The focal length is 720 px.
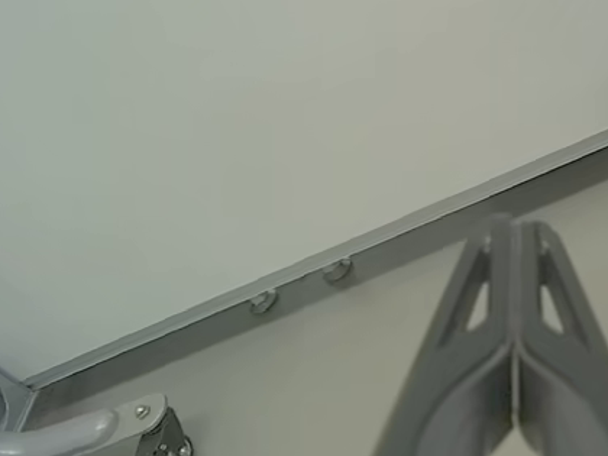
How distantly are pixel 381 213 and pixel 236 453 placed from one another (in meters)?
0.28

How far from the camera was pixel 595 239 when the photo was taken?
26.84 inches

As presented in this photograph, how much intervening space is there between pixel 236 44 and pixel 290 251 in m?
0.24

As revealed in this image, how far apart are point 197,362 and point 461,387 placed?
869 mm

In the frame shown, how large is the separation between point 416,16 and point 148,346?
1.930 ft

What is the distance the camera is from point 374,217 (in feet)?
2.48

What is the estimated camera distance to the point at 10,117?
2.316 feet

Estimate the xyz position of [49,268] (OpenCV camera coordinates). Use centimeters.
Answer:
(-25.4, 4.0, 82.3)

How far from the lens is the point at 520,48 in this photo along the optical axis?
61.8 cm

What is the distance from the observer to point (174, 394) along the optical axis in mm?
902

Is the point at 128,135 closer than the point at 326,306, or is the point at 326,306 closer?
the point at 128,135

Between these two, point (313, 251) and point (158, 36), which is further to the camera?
point (313, 251)

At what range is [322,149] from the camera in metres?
0.71

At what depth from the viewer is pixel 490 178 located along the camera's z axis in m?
0.71

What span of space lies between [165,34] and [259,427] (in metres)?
0.40

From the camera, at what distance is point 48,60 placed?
2.178ft

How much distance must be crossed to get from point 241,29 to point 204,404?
43.3cm

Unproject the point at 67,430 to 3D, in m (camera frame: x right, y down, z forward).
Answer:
(-0.229, 0.202, 0.803)

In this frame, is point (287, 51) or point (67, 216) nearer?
point (287, 51)

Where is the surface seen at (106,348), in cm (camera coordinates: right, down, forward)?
(-21.8, 13.7, 90.5)

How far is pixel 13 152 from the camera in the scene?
2.392 ft
